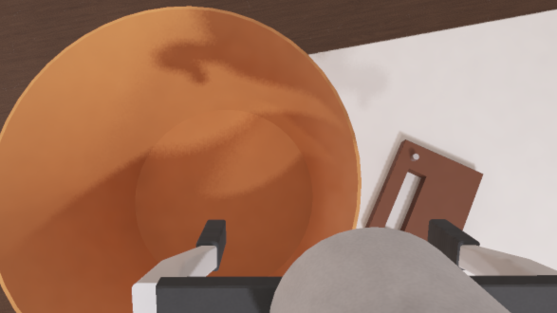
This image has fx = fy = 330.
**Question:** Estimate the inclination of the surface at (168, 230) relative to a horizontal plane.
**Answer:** ~0°

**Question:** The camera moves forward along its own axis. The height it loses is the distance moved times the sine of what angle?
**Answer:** ~79°

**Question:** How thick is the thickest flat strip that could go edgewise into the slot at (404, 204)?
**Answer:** ~1.9cm

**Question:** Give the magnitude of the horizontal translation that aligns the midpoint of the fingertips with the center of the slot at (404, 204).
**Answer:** ~10.0cm

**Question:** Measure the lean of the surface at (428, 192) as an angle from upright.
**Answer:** ~90°

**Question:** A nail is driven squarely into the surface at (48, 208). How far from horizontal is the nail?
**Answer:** ~2°

